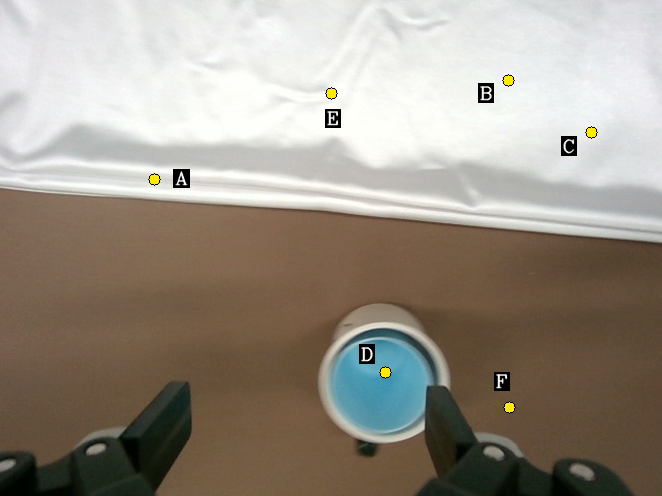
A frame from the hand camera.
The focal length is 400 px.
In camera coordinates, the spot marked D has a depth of 36.2 cm.
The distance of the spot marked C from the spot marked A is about 39.4 cm.
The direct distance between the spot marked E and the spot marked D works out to 25.6 cm.
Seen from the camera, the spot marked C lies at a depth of 34.2 cm.
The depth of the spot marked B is 34.5 cm.
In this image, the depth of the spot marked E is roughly 35.9 cm.
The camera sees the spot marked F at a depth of 37.4 cm.
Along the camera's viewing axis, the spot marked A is 37.6 cm out.
